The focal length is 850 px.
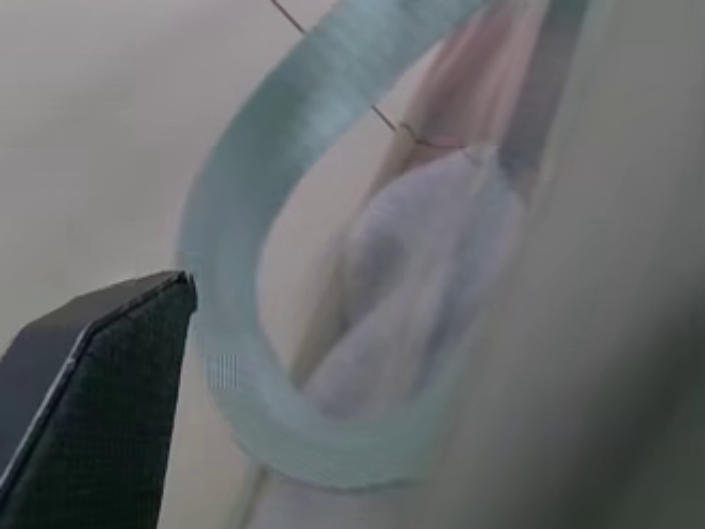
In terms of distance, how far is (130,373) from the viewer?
3.24 inches

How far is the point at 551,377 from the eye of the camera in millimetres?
89

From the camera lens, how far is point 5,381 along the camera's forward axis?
72 mm

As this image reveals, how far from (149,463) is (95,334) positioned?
1.6 cm

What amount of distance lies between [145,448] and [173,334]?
1.6 cm

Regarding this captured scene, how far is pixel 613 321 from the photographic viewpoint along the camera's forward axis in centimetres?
9.2

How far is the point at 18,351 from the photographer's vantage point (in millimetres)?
76

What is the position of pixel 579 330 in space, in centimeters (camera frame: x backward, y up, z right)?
(-9.1, -0.7, 2.5)

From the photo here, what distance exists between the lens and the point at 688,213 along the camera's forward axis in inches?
3.77

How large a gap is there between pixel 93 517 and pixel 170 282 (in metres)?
0.032

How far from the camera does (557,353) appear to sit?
0.090 meters

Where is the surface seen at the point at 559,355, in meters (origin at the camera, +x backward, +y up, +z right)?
(-0.090, -0.010, 0.022)

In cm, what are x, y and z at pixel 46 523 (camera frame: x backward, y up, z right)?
(-6.6, -2.0, -2.3)

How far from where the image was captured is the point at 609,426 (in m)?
0.087

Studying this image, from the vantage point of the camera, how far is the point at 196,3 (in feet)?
0.965
